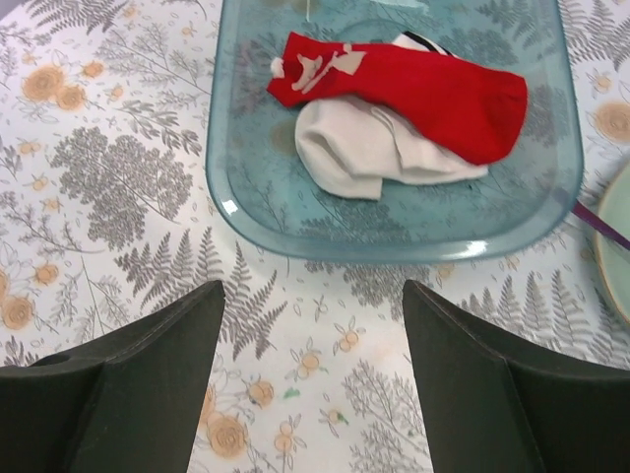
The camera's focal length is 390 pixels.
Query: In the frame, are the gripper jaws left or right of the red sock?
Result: Left
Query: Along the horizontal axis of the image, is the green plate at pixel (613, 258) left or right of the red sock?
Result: Right
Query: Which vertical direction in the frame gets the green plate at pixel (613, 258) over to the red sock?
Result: Up
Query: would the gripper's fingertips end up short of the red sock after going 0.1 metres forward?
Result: Yes
